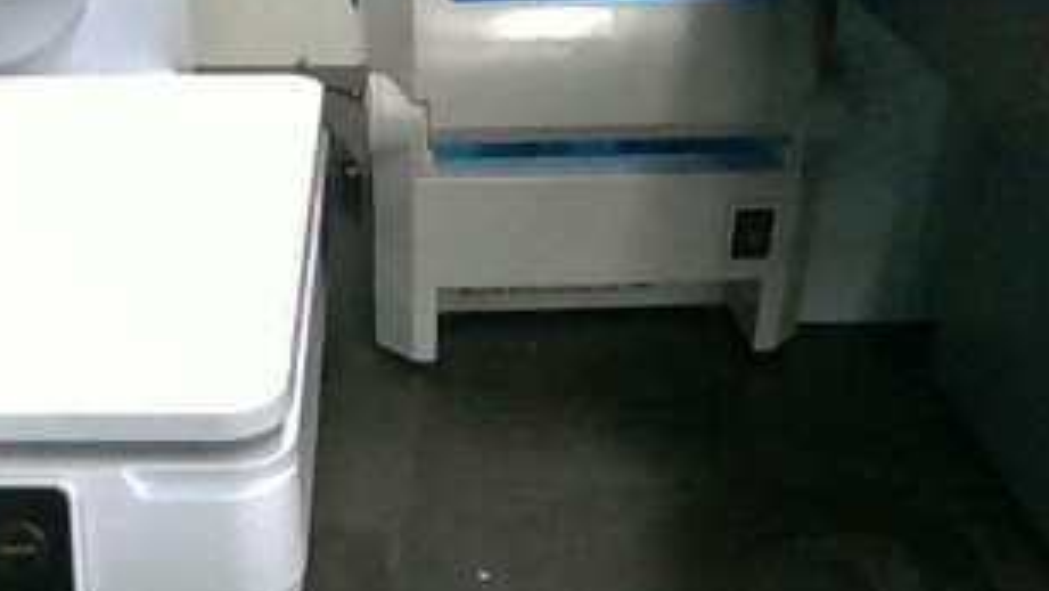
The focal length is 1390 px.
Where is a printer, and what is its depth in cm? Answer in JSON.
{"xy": [592, 42], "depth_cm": 49.7}
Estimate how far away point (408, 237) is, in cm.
53.3
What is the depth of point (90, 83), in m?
0.606
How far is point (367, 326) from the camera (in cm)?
59.1
